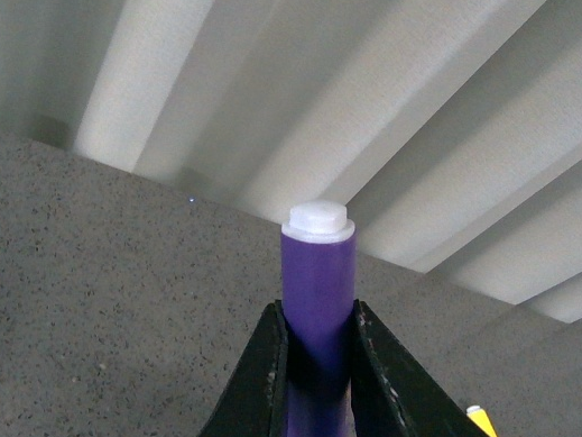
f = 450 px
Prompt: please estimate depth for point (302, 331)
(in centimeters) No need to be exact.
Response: 9 cm

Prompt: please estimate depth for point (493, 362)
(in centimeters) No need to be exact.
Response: 49 cm

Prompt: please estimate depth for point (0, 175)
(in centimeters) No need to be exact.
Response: 29 cm

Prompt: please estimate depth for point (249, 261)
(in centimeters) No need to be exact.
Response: 37 cm

